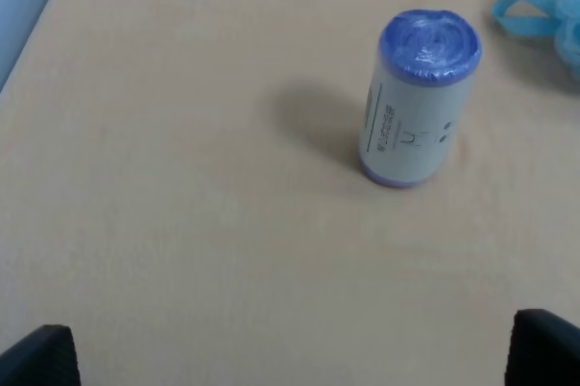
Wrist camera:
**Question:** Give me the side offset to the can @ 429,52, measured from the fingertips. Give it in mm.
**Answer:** Around 93 mm to the right.

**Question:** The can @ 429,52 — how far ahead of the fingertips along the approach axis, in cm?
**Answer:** It's 26.8 cm.

